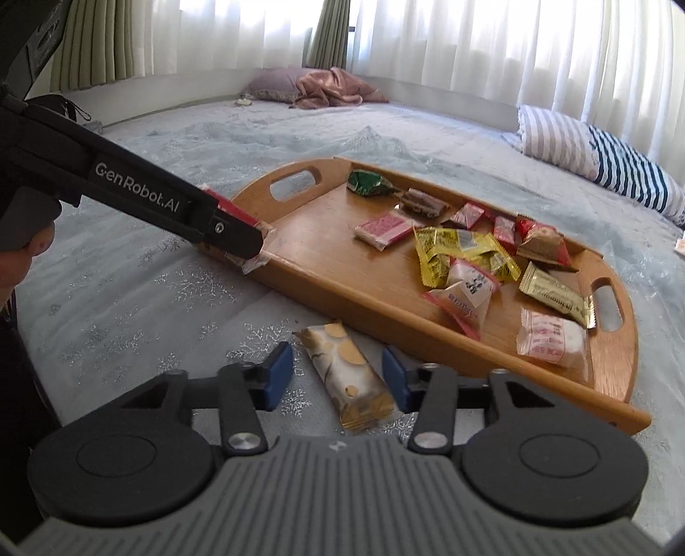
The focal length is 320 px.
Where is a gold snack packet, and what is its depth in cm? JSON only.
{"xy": [362, 400], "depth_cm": 14.1}
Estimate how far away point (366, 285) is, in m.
0.226
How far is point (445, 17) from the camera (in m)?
1.180
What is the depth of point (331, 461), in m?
0.051
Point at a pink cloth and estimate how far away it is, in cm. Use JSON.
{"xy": [322, 87], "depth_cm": 105.1}
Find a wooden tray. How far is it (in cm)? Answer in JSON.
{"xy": [300, 219], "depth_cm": 29.8}
